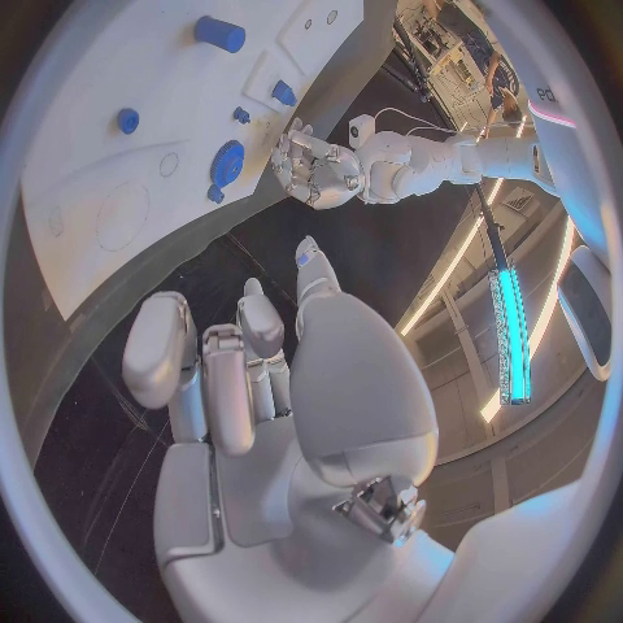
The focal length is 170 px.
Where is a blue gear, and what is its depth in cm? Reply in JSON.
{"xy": [227, 162], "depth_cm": 19.9}
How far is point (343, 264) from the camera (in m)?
1.02
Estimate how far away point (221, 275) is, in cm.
84.3
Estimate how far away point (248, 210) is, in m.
0.44
